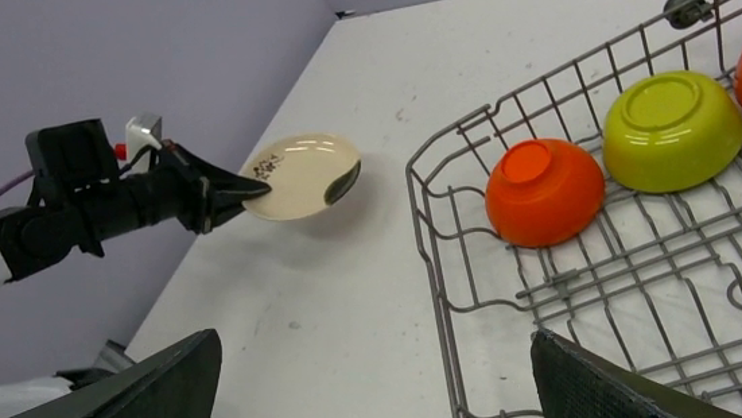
Along the camera's viewing axis, the rack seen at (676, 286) is 411mm out.
Measured left/right from the fingertips, the rack sits 236mm to the right.
